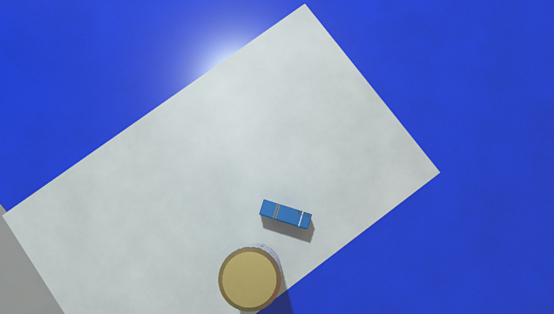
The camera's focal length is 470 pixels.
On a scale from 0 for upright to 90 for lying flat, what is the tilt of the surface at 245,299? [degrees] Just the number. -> 90
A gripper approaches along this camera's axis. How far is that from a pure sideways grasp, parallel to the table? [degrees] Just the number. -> 81
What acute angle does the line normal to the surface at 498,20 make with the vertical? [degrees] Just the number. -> 0
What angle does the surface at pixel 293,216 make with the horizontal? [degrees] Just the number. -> 0
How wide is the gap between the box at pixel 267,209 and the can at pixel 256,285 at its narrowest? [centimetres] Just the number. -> 2.9
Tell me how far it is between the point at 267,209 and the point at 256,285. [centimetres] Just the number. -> 12.1
